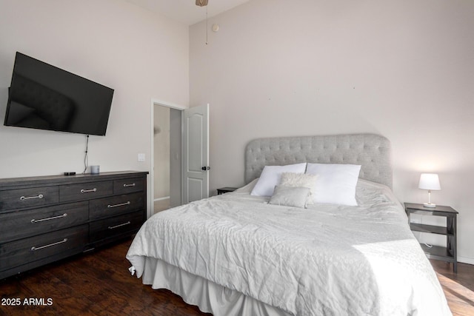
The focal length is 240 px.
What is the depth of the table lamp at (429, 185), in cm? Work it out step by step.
Endpoints: (430, 173), (428, 207)
Real span ≈ 35.3 cm
Span in the image = √((430 - 428)² + (207 - 173)²) = 34 px
Distance = focal length · real span / span in the image = 240 · 35.3 / 34 = 249.2 cm
